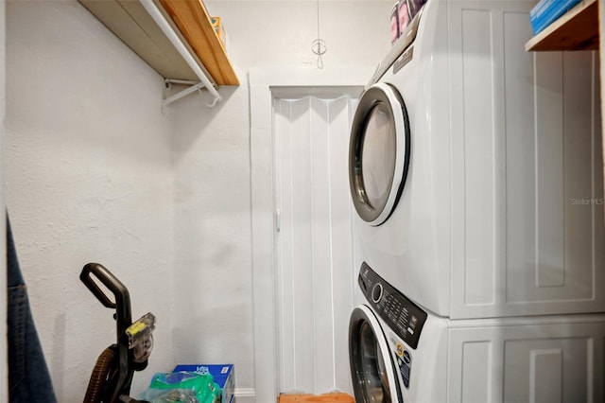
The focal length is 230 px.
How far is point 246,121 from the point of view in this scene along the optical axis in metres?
1.32

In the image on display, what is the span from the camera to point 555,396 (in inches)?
23.3

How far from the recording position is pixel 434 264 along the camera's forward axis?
1.83 feet

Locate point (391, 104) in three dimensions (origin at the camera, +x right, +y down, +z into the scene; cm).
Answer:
(25, -27, 63)

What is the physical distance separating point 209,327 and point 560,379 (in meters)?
1.43

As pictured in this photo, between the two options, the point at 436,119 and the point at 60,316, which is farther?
the point at 60,316

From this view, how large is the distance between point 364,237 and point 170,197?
109cm

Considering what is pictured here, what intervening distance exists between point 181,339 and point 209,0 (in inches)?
76.3

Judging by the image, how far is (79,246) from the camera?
75 centimetres

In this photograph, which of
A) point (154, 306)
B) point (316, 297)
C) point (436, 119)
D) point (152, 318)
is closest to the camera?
point (436, 119)

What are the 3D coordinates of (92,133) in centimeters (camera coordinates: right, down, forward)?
(-72, -23, 79)

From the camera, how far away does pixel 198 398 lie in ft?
3.03

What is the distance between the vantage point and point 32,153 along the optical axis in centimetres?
63

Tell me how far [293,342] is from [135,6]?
171cm

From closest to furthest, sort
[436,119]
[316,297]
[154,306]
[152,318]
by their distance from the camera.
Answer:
[436,119]
[152,318]
[154,306]
[316,297]

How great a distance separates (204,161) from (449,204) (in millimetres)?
1220

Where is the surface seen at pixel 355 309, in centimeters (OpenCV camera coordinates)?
(22, 44, 93)

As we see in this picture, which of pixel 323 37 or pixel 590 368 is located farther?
pixel 323 37

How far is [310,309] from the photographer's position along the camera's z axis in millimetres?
1397

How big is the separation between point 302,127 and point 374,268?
0.93 meters

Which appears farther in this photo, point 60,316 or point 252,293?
point 252,293

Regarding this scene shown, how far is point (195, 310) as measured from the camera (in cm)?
132

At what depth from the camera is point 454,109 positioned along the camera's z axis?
565mm
